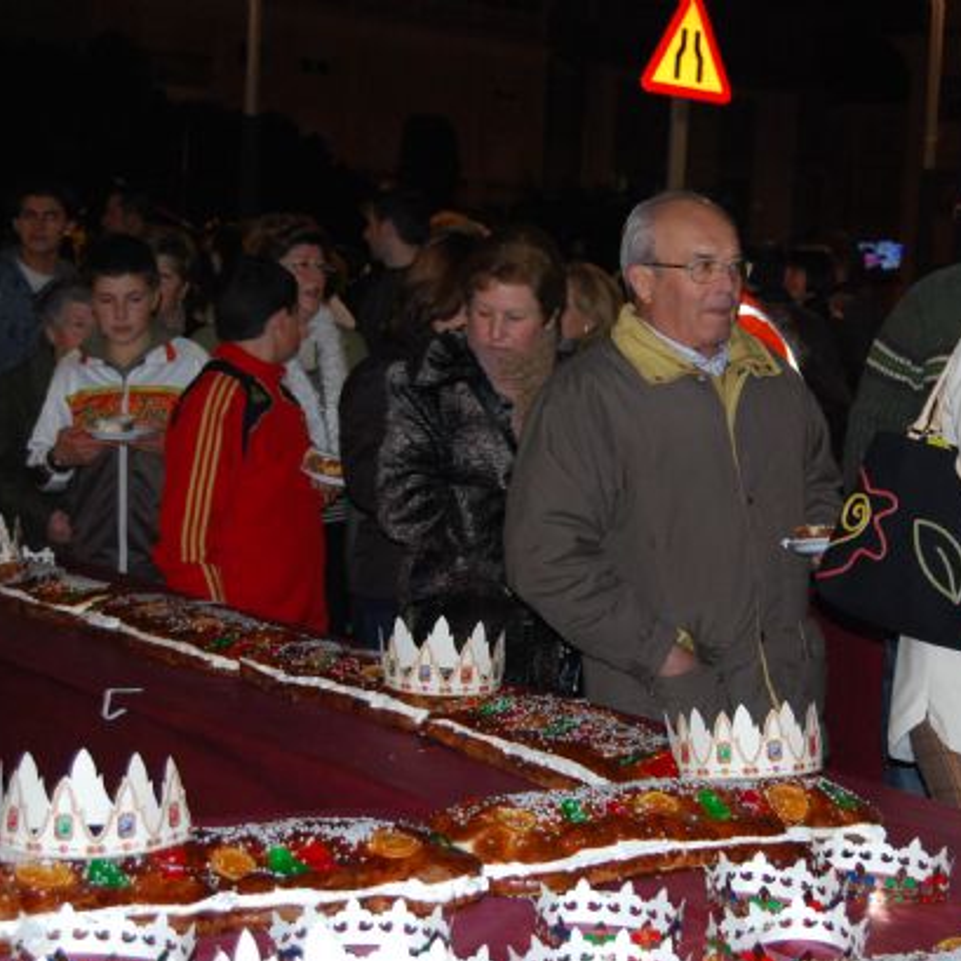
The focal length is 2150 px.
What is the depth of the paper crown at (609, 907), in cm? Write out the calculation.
Endpoints: (535, 910), (683, 910)
True span ≈ 15.8 cm
Span in pixels = 683 − 535 = 148 px
Depth = focal length × true span ÷ span in pixels = 2150 × 15.8 ÷ 148 = 229.5 cm
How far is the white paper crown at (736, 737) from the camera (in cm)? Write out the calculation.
Endpoints: (669, 748), (823, 738)
True span ≈ 22.7 cm
Span in pixels = √((823 − 669)² + (748 − 738)²) = 154 px
Depth = focal length × true span ÷ span in pixels = 2150 × 22.7 ÷ 154 = 316.9 cm
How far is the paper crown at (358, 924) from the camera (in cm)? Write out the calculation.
Endpoints: (268, 928), (449, 925)
True span ≈ 19.2 cm
Span in pixels = √((449 − 268)² + (928 − 925)²) = 181 px
Depth = focal length × true span ÷ span in pixels = 2150 × 19.2 ÷ 181 = 228.1 cm
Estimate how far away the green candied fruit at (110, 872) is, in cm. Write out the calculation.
Endpoints: (84, 871), (130, 876)
True span ≈ 5.5 cm
Span in pixels = √((130 − 84)² + (876 − 871)²) = 46 px
Depth = focal length × true span ÷ span in pixels = 2150 × 5.5 ÷ 46 = 257.1 cm
